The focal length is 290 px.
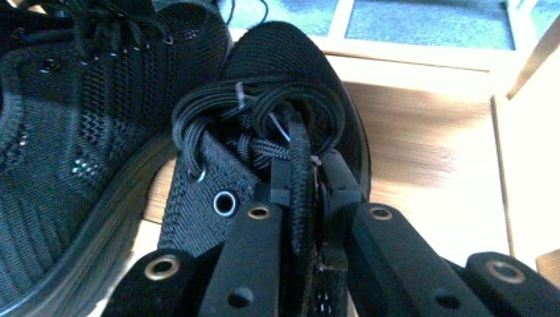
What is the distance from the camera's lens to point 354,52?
0.856ft

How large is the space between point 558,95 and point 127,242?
0.325 metres

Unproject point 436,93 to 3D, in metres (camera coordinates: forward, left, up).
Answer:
(0.229, -0.126, 0.052)

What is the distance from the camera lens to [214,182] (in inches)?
4.18

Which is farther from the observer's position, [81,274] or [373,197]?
[373,197]

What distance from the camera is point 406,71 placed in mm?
244

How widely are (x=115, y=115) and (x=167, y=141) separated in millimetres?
46

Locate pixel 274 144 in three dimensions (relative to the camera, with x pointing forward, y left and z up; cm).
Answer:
(10.4, 0.2, 0.5)

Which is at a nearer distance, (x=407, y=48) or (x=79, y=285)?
(x=79, y=285)

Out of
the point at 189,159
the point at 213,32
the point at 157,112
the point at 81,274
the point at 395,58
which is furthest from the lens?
the point at 395,58

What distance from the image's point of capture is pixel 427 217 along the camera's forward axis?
17.8 cm

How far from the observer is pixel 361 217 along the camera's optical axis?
72mm

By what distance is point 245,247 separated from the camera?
0.062 meters

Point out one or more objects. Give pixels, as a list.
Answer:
- bunched laces (264, 110)

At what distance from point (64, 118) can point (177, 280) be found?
0.130 metres

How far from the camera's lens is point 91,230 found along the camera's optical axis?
150 millimetres

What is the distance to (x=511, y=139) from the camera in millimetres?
196

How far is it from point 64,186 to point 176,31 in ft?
0.394
